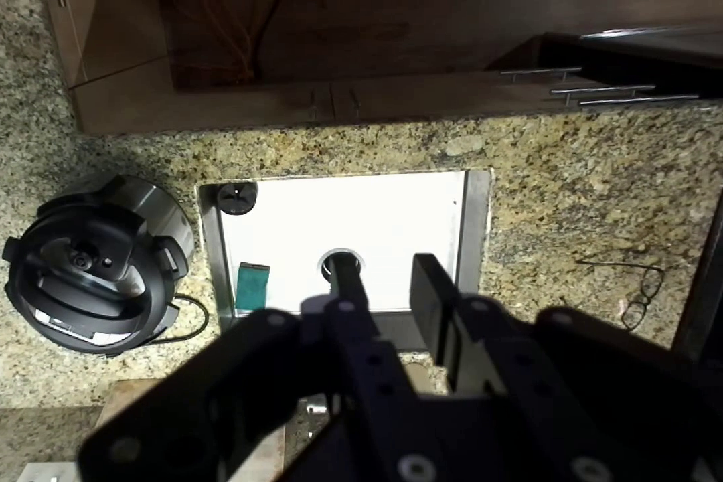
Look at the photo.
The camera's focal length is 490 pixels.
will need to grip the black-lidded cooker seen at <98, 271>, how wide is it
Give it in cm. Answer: I'd put it at 27.5 centimetres.
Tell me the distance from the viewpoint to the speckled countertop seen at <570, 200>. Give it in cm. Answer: The camera is 86.8 centimetres from the speckled countertop seen at <570, 200>.
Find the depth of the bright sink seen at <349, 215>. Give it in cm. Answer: Close to 107.0 centimetres.
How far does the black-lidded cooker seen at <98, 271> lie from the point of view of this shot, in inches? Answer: Depth: 25.9 inches.
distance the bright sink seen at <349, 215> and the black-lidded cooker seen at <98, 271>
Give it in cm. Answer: Approximately 56.9 centimetres.
